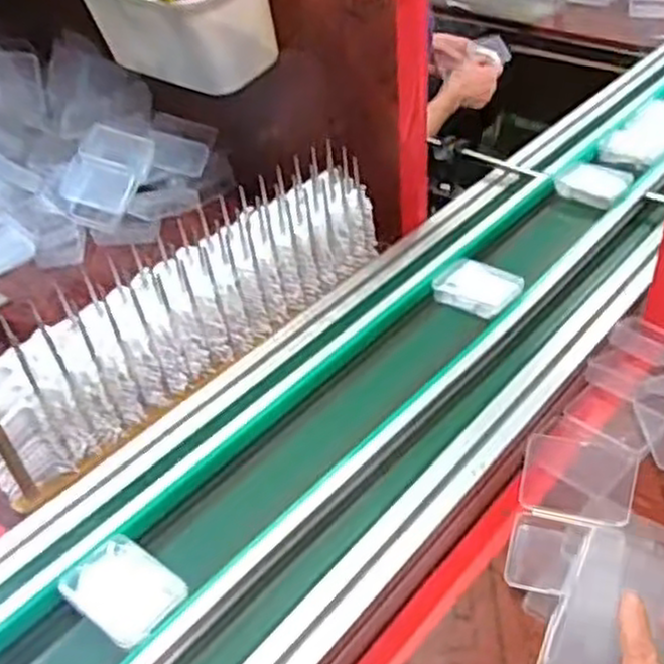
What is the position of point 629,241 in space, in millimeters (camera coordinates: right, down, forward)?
(351, -105, 865)

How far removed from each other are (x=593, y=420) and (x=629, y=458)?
96 mm

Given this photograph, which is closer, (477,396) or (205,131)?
(477,396)

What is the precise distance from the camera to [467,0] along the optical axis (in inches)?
64.50

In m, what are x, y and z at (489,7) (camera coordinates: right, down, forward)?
(0.332, -0.669, 1.594)

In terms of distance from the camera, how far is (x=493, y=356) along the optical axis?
0.71 meters

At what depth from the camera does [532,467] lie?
667mm

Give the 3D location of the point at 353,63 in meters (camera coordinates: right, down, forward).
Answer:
(0.027, -0.301, 0.881)

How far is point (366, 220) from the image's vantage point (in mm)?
895

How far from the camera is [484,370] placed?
2.299 feet

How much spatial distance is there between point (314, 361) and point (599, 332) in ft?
0.94

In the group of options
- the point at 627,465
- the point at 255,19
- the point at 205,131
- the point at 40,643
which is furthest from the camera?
the point at 205,131

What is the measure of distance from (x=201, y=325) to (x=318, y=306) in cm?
13.4

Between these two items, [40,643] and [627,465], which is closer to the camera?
[40,643]

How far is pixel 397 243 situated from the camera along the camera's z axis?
915 millimetres

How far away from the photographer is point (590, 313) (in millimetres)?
769

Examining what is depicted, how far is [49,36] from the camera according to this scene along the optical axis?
47.35 inches

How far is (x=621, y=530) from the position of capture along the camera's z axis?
0.55 m

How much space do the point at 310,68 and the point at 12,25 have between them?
0.57 metres

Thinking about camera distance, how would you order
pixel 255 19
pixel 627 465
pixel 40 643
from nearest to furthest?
pixel 40 643 < pixel 627 465 < pixel 255 19

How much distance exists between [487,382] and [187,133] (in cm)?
61.2

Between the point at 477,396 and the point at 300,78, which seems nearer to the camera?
the point at 477,396

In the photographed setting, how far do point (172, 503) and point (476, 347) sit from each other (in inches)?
12.17
